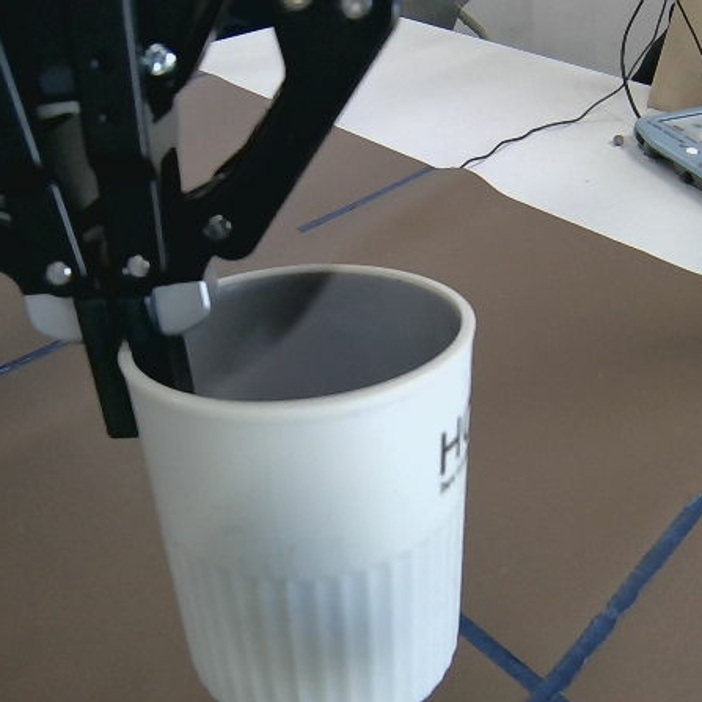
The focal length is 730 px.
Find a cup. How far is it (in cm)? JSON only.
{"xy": [307, 471], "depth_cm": 14.9}
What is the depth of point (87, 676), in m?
0.35
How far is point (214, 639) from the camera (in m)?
0.18
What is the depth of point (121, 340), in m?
0.17
